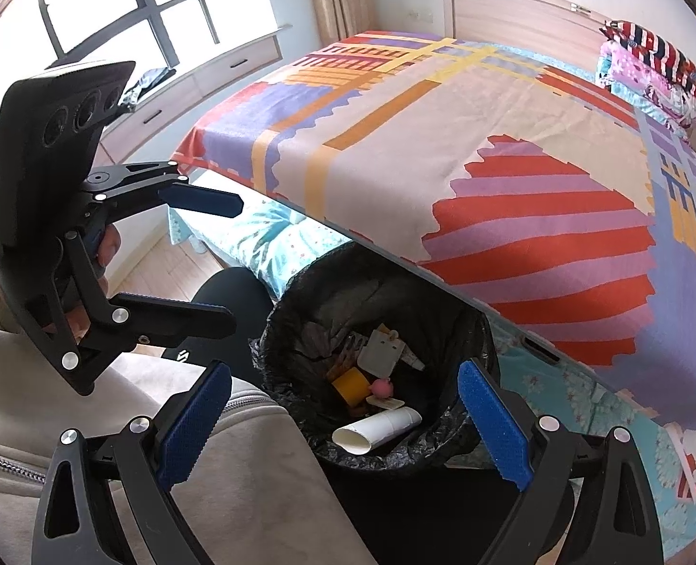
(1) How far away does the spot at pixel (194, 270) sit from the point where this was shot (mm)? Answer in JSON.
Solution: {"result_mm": 1223}
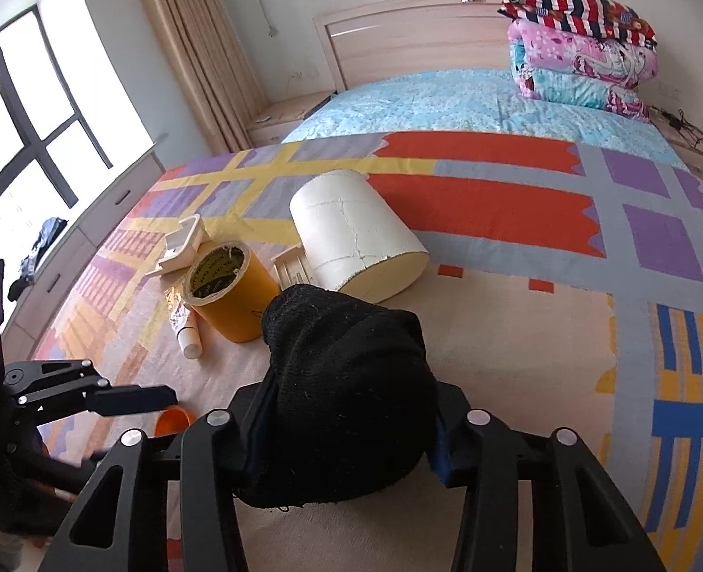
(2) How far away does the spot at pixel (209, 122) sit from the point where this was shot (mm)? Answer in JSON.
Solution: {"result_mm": 1412}
